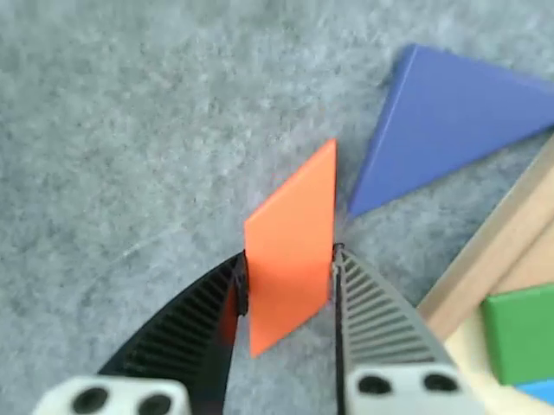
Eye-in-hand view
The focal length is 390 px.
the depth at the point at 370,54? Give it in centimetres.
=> 9 cm.
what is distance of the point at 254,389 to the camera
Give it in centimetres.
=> 14 cm.
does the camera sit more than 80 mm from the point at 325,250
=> Yes.
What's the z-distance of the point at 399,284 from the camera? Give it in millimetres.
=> 115 mm.
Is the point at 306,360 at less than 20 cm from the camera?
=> Yes.
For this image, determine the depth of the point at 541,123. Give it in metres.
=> 0.09 m.
